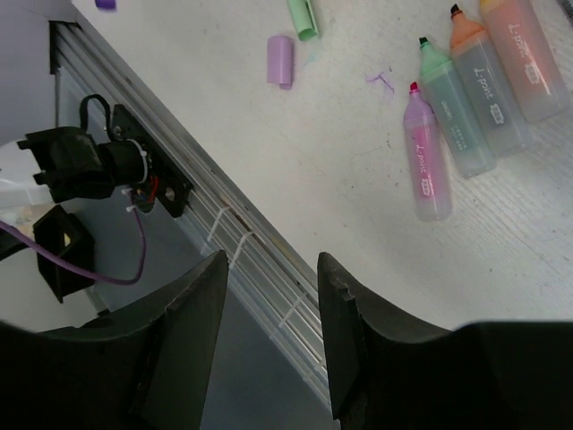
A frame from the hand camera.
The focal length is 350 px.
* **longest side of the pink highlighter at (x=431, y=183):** 10cm
